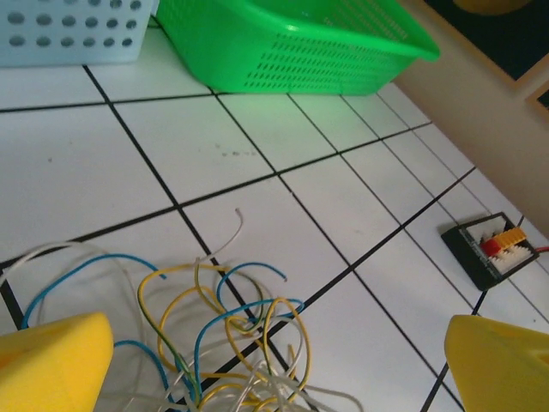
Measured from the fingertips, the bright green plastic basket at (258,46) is 24.5 cm away.
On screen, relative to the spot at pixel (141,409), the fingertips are higher.
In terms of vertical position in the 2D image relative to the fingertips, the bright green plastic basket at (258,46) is further up.
